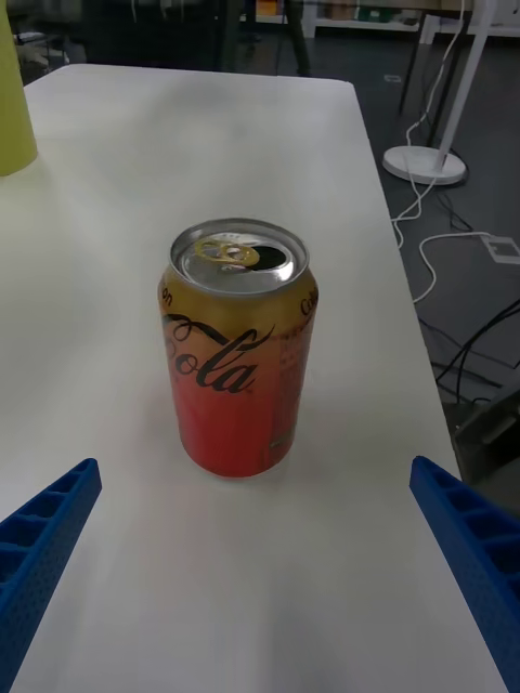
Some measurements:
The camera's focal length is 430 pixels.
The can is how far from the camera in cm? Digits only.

15.4

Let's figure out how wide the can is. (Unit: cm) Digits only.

6.1

